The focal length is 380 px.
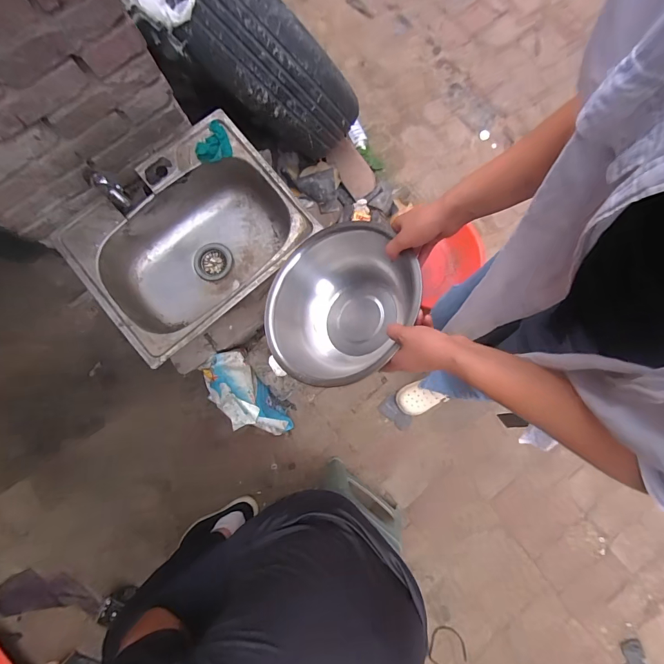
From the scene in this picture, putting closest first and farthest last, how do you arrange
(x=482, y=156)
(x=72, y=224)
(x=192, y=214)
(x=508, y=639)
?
(x=72, y=224)
(x=192, y=214)
(x=508, y=639)
(x=482, y=156)

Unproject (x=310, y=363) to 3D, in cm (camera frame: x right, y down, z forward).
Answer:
(-3.3, 4.8, 57.3)

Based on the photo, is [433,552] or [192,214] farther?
[433,552]

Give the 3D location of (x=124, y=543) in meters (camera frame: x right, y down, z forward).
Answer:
(-0.689, 0.702, 1.248)

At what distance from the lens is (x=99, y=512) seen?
4.177ft

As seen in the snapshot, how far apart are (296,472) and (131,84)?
115.4cm

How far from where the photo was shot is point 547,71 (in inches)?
57.82

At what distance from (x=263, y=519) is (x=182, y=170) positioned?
840 millimetres

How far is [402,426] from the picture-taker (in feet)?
4.32

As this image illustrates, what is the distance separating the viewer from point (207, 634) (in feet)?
1.90

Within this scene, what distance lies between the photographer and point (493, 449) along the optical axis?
131.4 centimetres

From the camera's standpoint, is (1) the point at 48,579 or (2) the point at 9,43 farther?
(1) the point at 48,579

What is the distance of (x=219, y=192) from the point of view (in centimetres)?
104.3

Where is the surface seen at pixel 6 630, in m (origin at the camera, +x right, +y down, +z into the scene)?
(-1.035, 0.948, 1.194)

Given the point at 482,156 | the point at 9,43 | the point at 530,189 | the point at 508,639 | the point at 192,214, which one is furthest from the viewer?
the point at 482,156

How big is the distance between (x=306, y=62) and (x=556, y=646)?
6.160 ft

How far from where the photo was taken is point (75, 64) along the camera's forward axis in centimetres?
66.7

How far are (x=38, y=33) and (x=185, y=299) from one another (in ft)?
1.93

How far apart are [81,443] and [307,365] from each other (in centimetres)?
114.0

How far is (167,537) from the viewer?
1251 millimetres

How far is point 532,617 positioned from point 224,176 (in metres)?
1.67

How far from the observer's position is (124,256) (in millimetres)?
1000

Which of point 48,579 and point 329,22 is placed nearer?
point 48,579
